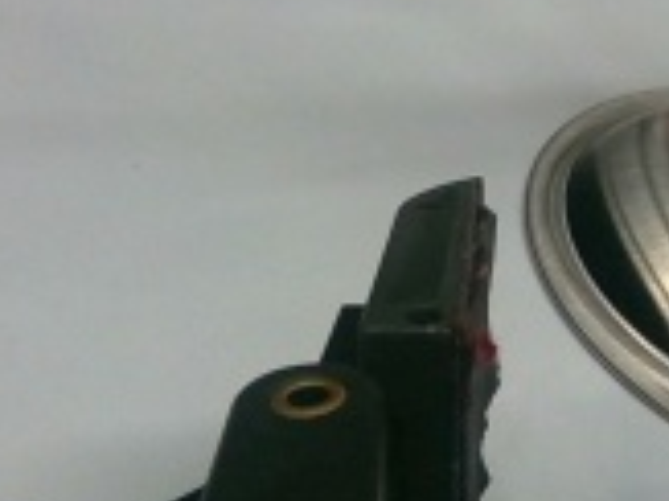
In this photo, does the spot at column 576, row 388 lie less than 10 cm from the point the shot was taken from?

No.

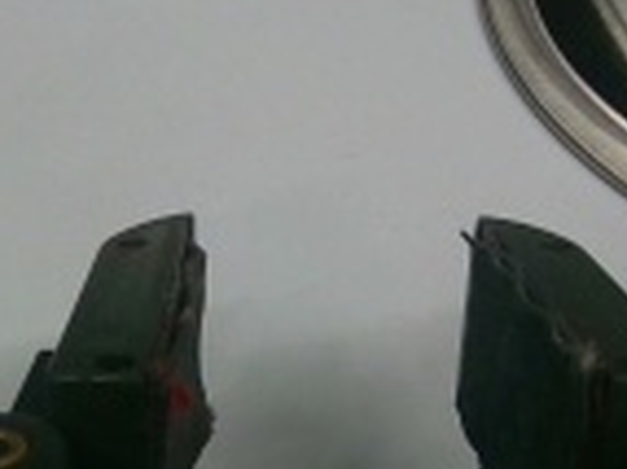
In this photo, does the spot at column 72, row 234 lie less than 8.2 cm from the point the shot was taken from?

No.

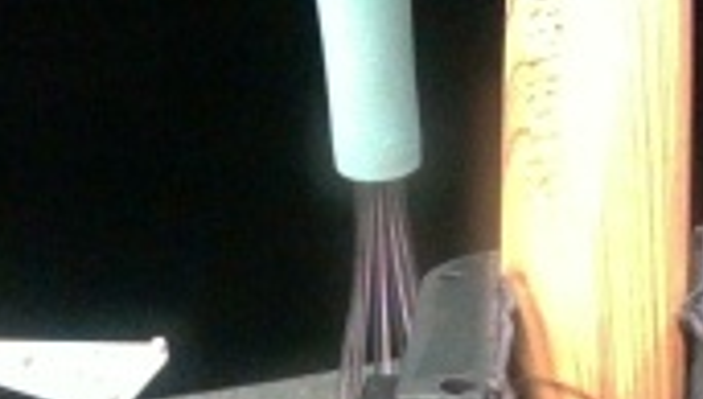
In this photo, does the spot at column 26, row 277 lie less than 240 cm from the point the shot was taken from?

Yes.

